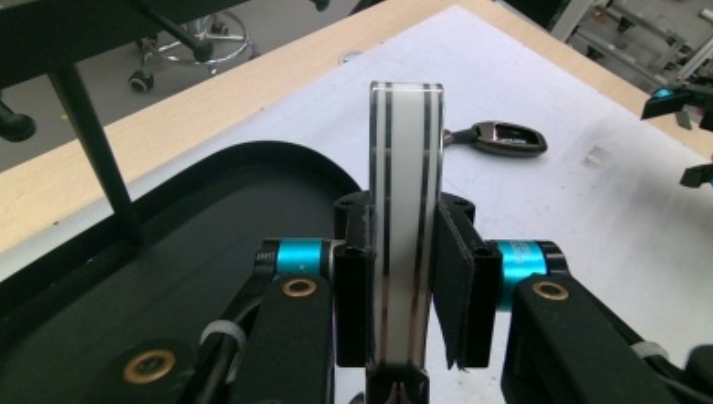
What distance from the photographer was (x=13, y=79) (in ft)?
0.469

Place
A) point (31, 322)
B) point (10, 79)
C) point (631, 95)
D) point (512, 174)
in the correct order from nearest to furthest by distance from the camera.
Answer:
point (10, 79) → point (31, 322) → point (512, 174) → point (631, 95)

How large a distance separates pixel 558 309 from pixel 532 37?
696mm

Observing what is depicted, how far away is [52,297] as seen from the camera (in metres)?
0.261

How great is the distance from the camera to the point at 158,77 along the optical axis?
4.150 feet

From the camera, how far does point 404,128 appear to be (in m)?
0.091

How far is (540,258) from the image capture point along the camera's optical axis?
78mm

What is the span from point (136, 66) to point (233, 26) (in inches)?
13.24

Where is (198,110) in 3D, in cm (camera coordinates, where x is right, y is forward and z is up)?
(-16.3, 41.1, 9.4)

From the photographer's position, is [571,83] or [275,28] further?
[275,28]

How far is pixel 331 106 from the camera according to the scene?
0.424 meters

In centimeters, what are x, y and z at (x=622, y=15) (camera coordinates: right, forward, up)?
(148.3, 218.4, 103.9)

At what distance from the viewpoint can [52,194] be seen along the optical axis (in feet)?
1.068

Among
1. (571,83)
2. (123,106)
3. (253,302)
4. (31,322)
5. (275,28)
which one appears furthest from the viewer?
(275,28)

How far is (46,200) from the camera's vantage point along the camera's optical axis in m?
0.322

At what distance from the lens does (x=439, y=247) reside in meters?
0.091

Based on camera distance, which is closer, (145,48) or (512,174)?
(512,174)

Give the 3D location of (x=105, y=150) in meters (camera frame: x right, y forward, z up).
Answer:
(-0.130, 0.207, 0.027)

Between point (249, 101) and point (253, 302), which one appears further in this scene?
point (249, 101)

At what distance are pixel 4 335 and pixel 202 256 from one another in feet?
0.396

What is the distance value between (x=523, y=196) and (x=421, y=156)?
0.352m

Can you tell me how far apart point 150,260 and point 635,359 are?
0.303m

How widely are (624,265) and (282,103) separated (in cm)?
37.7
